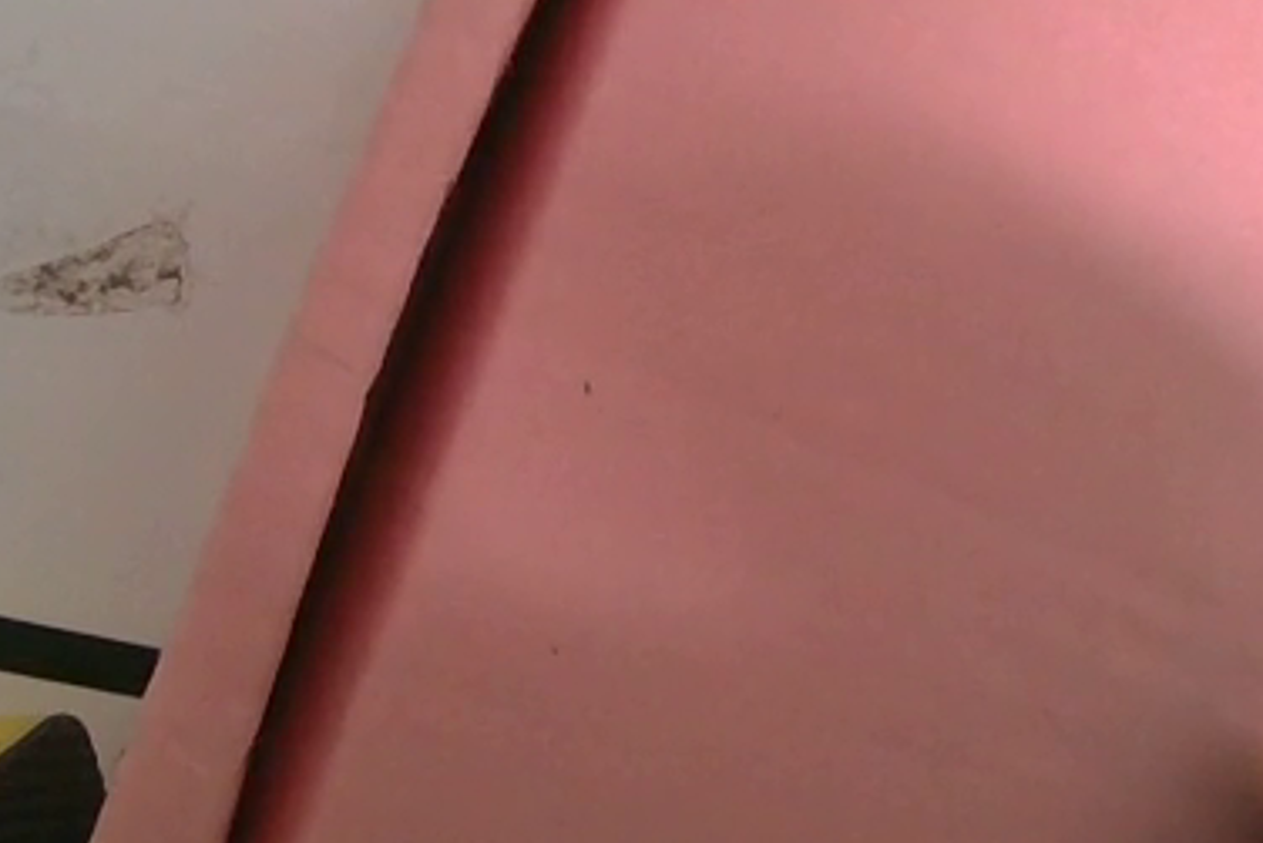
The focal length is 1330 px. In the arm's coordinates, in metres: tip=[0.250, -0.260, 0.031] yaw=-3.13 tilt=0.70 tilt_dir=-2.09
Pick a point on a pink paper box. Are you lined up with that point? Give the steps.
Pink paper box: at (948, 431)
Spot straight below the gripper: (692, 783)
Gap right in the image ≈ 0.012 m
Gap up in the image ≈ 0.025 m
Image right, in the arm's axes = (cos(yaw), sin(yaw)) = (cos(-3.13), sin(-3.13)) = (-1.000, -0.012)
Image up, in the arm's axes = (-sin(yaw), cos(yaw)) = (0.012, -1.000)
Move = gap right · image right + gap up · image up = 0.012 · (-1.000, -0.012) + 0.025 · (0.012, -1.000) = (-0.012, -0.025) m
New position = tip + move = (0.250, -0.260) + (-0.012, -0.025) = (0.238, -0.285) m
Distance to move = √((-0.012)² + (-0.025)²) = 0.028 m
Lined up (within 0.02 m)? 0.028 ≥ 0.02, so no
